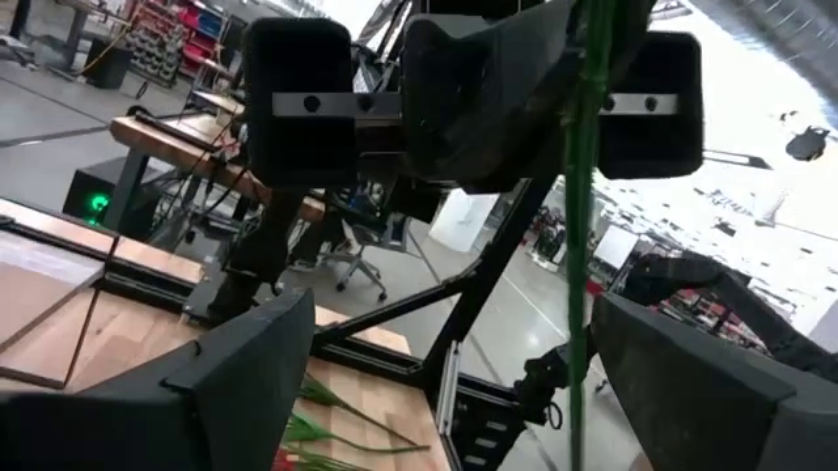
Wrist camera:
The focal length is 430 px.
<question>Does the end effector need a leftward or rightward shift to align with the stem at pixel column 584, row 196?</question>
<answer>right</answer>
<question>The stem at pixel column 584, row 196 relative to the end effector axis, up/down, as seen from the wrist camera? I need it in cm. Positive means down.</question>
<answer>-2.8</answer>
